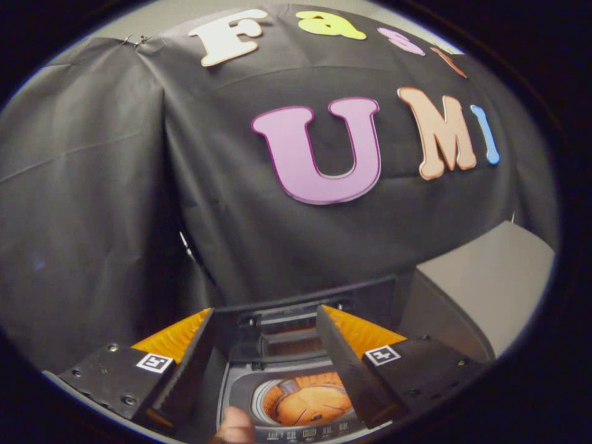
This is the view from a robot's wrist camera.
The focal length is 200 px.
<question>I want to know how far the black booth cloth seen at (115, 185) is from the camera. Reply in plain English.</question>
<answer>The depth is 27.4 centimetres.</answer>
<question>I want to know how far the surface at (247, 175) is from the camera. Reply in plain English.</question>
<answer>The depth is 49.3 centimetres.</answer>
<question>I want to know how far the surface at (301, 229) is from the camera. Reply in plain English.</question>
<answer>The depth is 54.6 centimetres.</answer>
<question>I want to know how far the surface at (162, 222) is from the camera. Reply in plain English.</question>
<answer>The depth is 37.1 centimetres.</answer>
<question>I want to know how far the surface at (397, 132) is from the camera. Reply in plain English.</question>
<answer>The depth is 42.6 centimetres.</answer>
